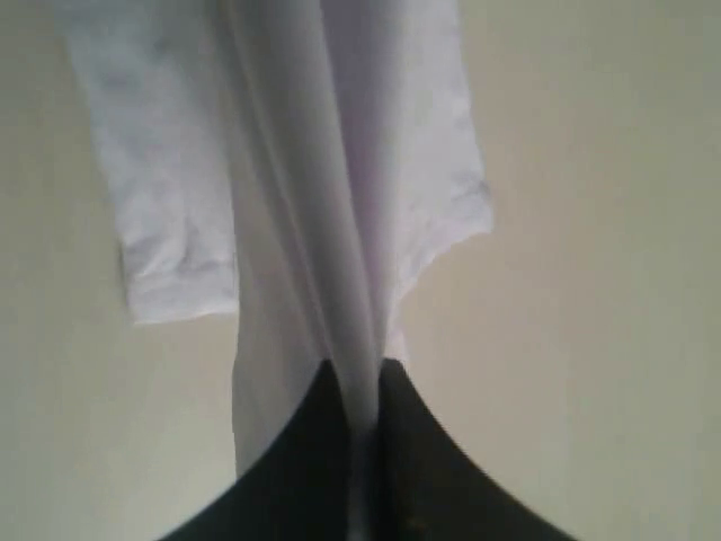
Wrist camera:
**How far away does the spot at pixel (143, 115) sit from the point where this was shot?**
Around 8.9 in.

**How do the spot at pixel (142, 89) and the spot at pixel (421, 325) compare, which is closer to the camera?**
The spot at pixel (142, 89).

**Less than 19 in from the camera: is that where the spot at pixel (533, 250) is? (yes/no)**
Yes.

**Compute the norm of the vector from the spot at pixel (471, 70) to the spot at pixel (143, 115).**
Around 5.9 in.

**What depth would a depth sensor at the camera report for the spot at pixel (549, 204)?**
Around 12.1 in.

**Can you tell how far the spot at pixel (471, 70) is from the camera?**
Around 10.6 in.

